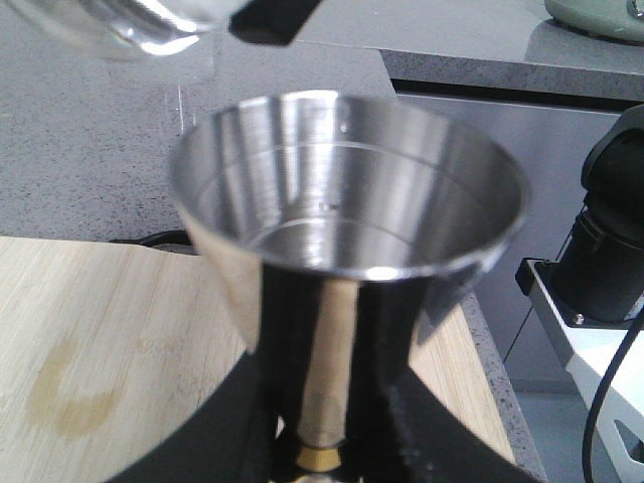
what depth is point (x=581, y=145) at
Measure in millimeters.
801 mm
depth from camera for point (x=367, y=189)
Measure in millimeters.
113 mm
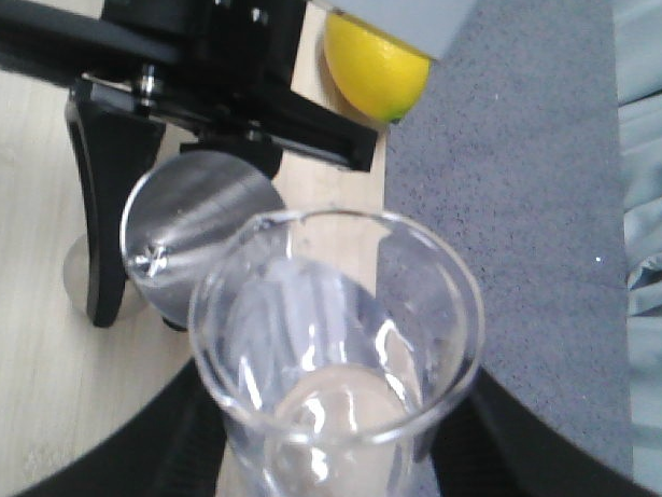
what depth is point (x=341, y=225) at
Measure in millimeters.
114 mm
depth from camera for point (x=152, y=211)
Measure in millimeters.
141 mm
